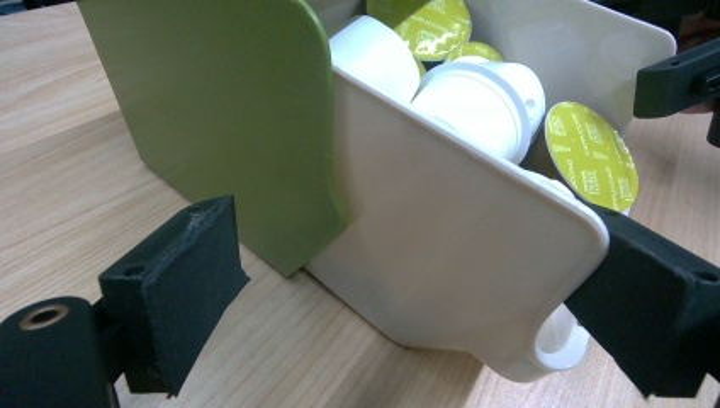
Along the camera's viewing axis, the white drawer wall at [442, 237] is 9.0 centimeters out.
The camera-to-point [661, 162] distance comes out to 28.6 centimeters.
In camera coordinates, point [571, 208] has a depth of 6.7 centimeters.
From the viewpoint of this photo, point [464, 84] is 15.3 centimeters away.
